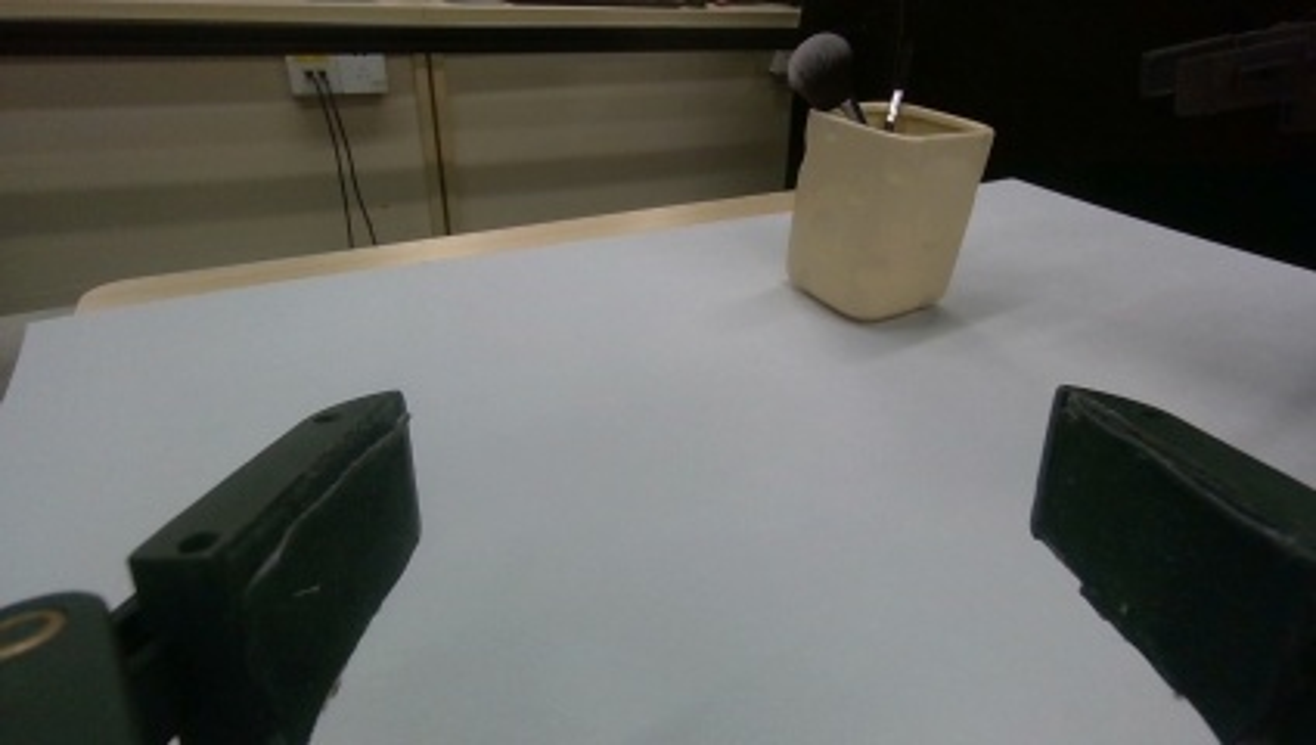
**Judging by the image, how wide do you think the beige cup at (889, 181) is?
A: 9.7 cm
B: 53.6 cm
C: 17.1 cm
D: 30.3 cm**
A: 9.7 cm

